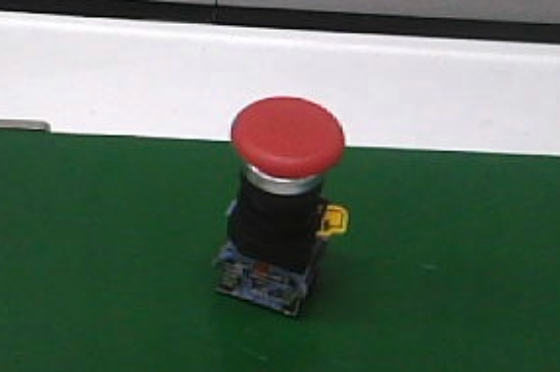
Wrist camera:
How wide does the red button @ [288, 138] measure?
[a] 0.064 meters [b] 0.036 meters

[b]

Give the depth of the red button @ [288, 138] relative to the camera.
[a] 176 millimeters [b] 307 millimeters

[b]

